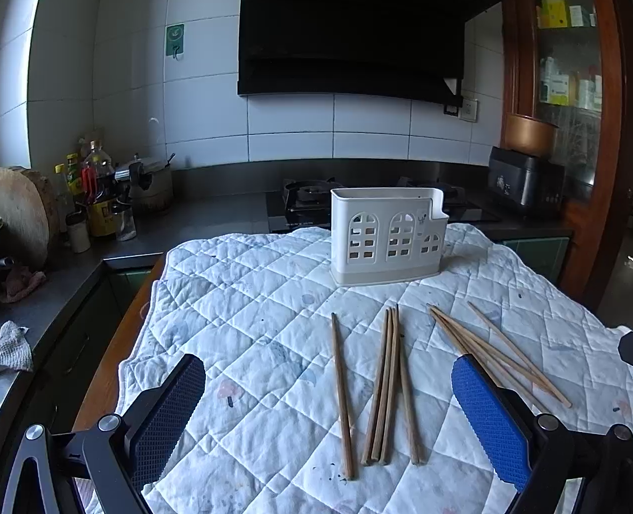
The photo places the white plastic utensil holder at (387, 242) at a depth of 18 inches.
From where the picture was taken, the surface at (131, 392) is about 11 inches away.
Between the surface at (495, 423) and the dark counter at (205, 222), the lens is nearest to the surface at (495, 423).
From where the picture was taken, the white quilted cloth at (250, 346) is about 14 inches away.
The camera is separated from the surface at (236, 326) by 16 inches.
Taking depth into account, the white plastic utensil holder at (387, 242) and the dark counter at (205, 222) are 23 inches apart.
